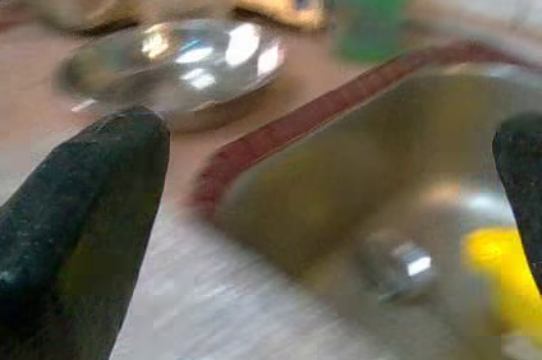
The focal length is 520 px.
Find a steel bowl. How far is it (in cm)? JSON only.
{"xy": [192, 69], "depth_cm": 41.3}
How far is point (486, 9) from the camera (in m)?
0.522
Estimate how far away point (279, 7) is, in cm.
47.1
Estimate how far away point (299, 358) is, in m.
0.160
